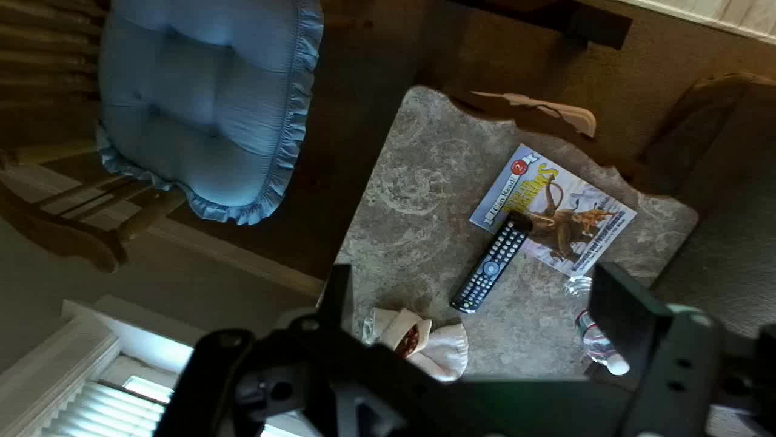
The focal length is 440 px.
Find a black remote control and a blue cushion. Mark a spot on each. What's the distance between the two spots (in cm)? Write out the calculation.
Black remote control: pixel (490, 266), depth ≈ 76.0 cm
Blue cushion: pixel (207, 102), depth ≈ 86.3 cm
Offset in the image plane ≈ 61.1 cm
Depth offset = 86.3 - 76.0 = 10.3 cm
Total distance = √(offset in the image plane² + depth offset²) = √(61.1² + 10.3²) = 62.0 cm
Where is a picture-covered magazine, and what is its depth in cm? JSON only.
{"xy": [563, 212], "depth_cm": 73.7}
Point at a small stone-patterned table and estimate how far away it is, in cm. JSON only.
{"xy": [394, 212], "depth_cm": 77.0}
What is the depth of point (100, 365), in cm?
95.6
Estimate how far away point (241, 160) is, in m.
0.89
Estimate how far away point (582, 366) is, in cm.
85.5
